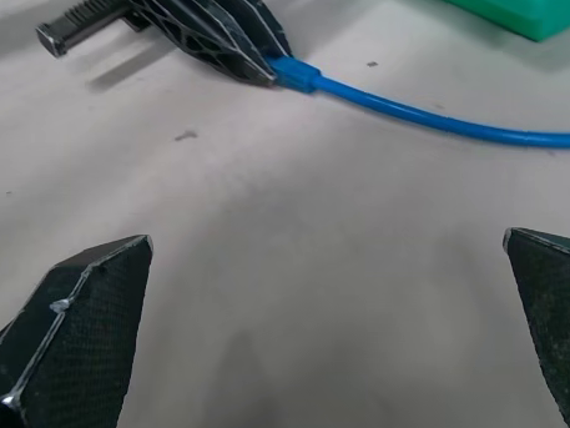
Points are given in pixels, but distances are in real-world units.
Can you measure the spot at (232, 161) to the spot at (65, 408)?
About 10.8 cm, straight-line.
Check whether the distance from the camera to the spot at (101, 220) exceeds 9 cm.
yes
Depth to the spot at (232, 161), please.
Approximately 16.4 cm.
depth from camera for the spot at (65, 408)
Somewhere near 6.6 cm.
